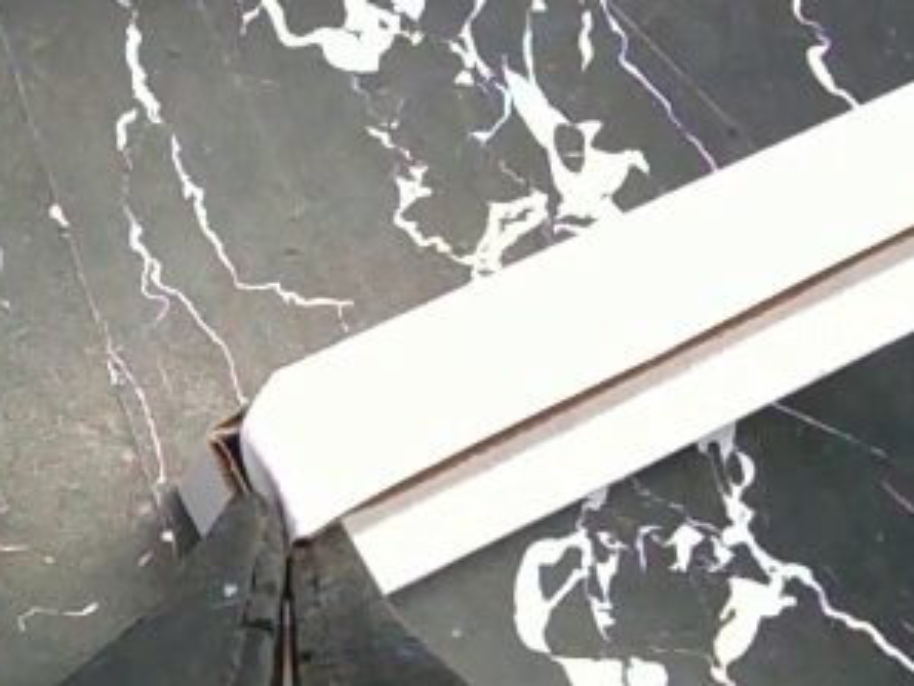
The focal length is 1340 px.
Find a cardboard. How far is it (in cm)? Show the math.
Location: (543, 382)
Edges: (684, 186), (787, 393)
Span in the image = sqrt((787 - 684)^2 + (393 - 186)^2) = 231 px
Real span ≈ 2.7 cm
Depth = focal length * real span / span in the image = 1340 * 2.7 / 231 = 15.7 cm
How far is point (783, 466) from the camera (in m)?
0.249
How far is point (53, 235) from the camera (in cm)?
23.1
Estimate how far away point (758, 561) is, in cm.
24.4
